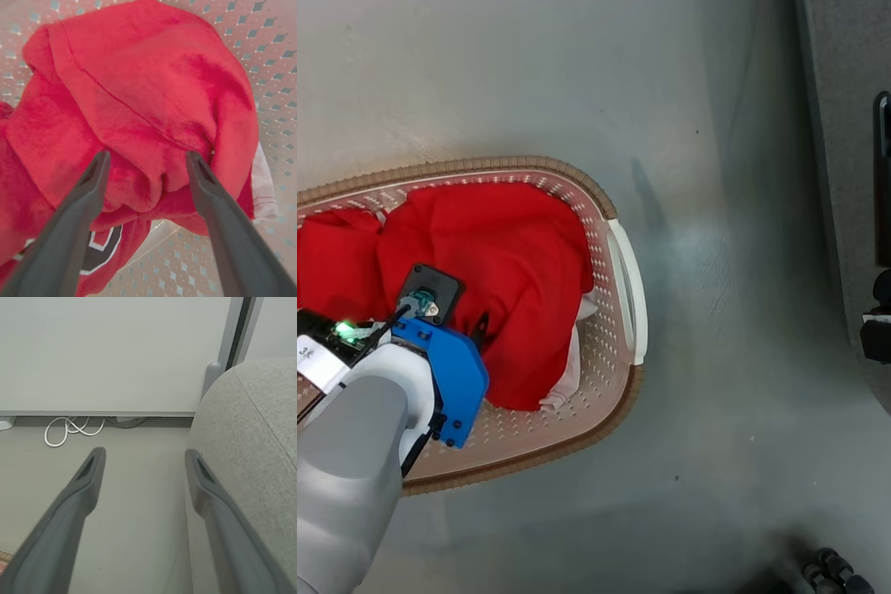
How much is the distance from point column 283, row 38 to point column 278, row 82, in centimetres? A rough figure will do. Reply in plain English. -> Measured in 3D, the distance from point column 283, row 38 to point column 278, row 82 is 3 cm.
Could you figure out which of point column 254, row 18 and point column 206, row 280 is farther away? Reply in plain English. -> Between point column 254, row 18 and point column 206, row 280, the one lying at greater depth is point column 206, row 280.
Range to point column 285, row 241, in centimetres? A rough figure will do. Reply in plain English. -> Relative to the camera, point column 285, row 241 sits at a depth of 14 cm.
